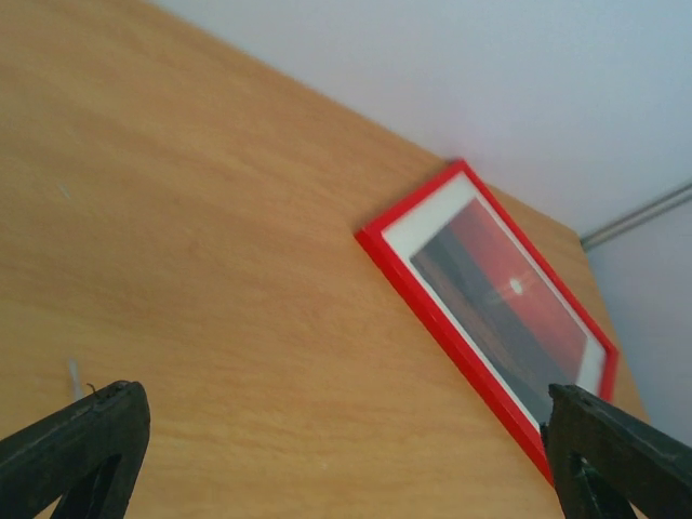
Please determine how far apart point [289, 354] and point [169, 342] are. [cm]

10.7

What distance is point [424, 467] from the camera at (cm)?

41.5

Work out how much farther point [660, 295] lies from the camera than point [169, 342] does. [cm]

46.1

Estimate how far point [345, 302] lies from point [424, 467] in the physical scene. [cm]

18.2

Report the depth value at point [386, 430]. [cm]

41.1

I want to know how far point [289, 354] is from the camera. [cm]

39.1

What is the distance between point [660, 295] and point [386, 430], measured point to point (cm)?

68.7

Would you say point [345, 302] sits under 60 cm away from the camera? (yes/no)

Yes

